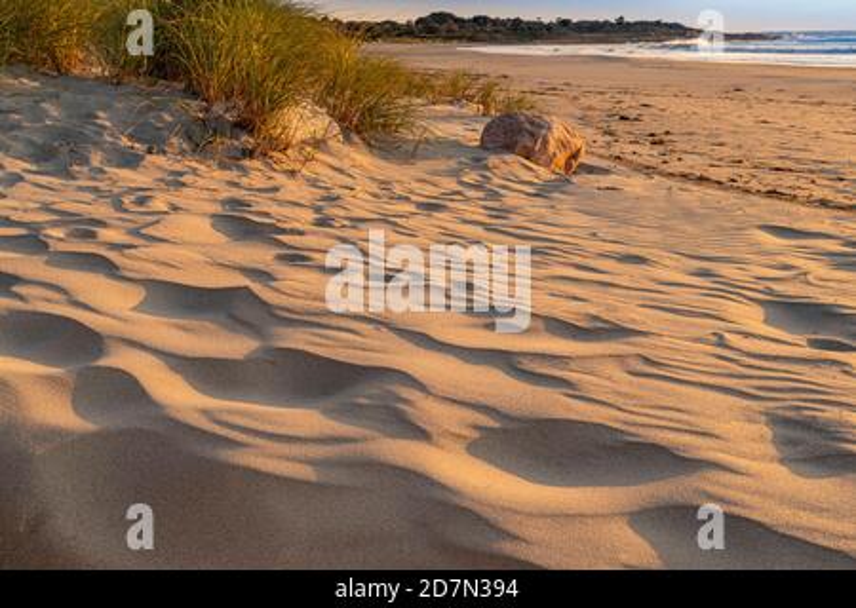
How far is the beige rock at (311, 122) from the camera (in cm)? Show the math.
Opposite edges: (287, 132), (342, 132)
Actual size ≈ 34.4 cm
Apparent size = 342 - 287 = 55 px
Focal length ≈ 870 px
Distance = focal length · actual size / apparent size = 870 · 34.4 / 55 = 544.1 cm
